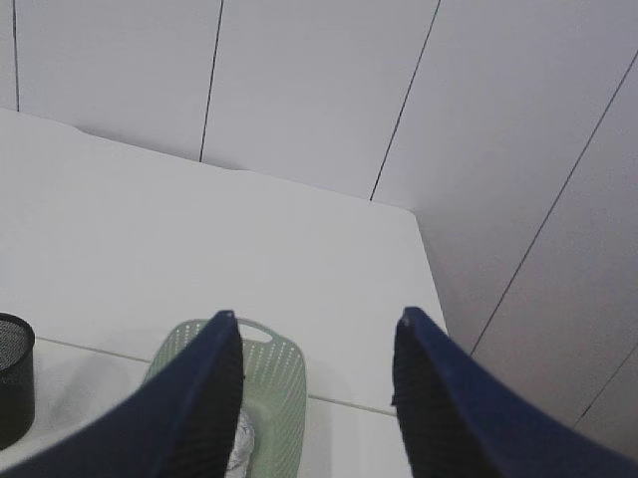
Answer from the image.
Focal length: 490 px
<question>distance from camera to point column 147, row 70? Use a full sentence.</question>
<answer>The z-distance from the camera to point column 147, row 70 is 99cm.</answer>
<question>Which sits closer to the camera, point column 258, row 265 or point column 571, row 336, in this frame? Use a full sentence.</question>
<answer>The nearer to the camera, of point column 258, row 265 and point column 571, row 336, is point column 258, row 265.</answer>
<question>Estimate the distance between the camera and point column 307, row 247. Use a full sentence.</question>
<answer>Seen from the camera, point column 307, row 247 lies at a depth of 90cm.</answer>
